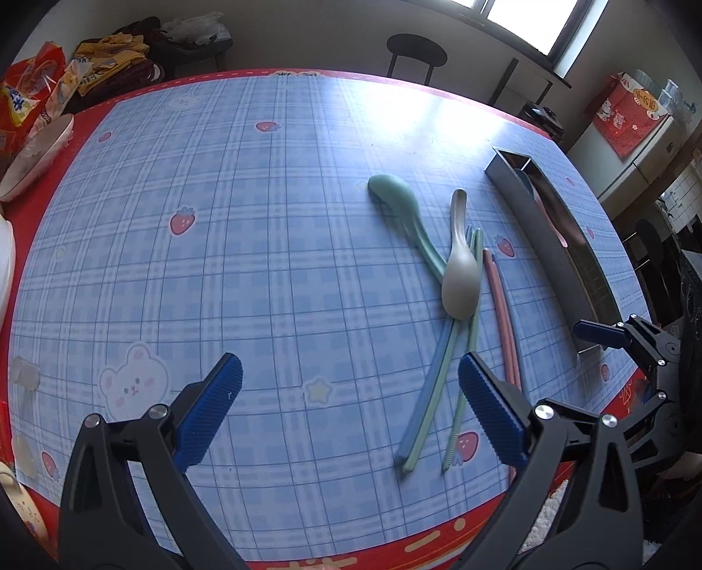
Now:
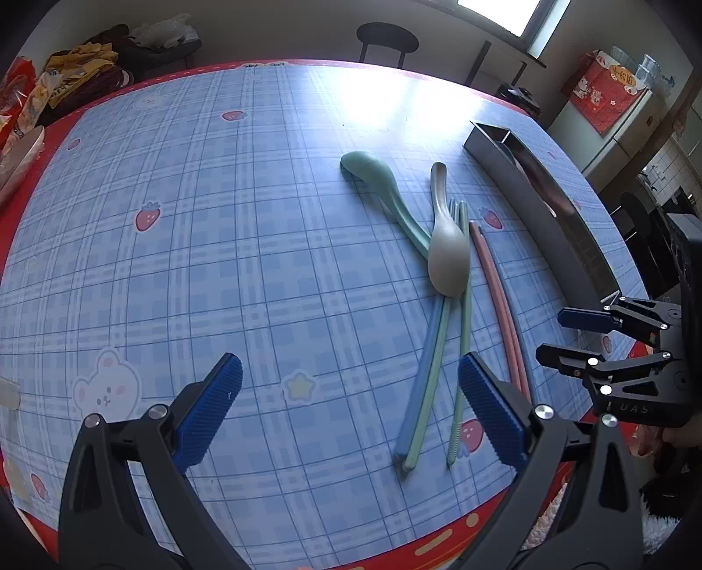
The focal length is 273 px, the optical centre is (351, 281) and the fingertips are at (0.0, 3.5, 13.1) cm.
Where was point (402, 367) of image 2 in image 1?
[411, 380]
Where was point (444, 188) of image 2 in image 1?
[463, 215]
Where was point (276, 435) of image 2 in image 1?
[293, 432]
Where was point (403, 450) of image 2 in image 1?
[404, 454]
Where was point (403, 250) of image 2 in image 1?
[421, 274]
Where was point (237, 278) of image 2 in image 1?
[268, 289]
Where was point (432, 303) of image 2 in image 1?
[442, 325]
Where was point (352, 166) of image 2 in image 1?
[378, 189]
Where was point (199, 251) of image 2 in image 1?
[233, 260]
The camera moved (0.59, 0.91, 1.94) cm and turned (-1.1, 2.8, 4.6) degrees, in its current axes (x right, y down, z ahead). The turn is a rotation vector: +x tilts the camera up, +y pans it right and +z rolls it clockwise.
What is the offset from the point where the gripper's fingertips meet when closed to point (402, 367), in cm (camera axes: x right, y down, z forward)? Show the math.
In image 1: (411, 380)
Lens distortion: small
Corrected for the turn = (411, 380) rotated by (1.1, -2.8, -4.6) degrees = (404, 369)
Shift in x = 404 - 402 = 2 px, too small to triangulate
Depth by eye ~ 16.5 cm
Right of the camera ~ 3.2 cm
Down from the camera ~ 5.5 cm
From the fingertips = (right, down, depth) - fingertips = (3.2, 5.5, 16.5) - (0.0, 3.5, 13.1) = (3.2, 2.0, 3.4) cm
Between the fingers? no
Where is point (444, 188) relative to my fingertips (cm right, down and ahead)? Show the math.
In image 1: (463, 215)
Lens distortion: too large to triangulate
Depth by eye ~ 24.3 cm
Right of the camera ~ 9.0 cm
Down from the camera ~ -9.0 cm
From the fingertips = (right, down, depth) - fingertips = (9.0, -9.0, 24.3) - (0.0, 3.5, 13.1) = (9.0, -12.5, 11.2) cm
Between the fingers? no
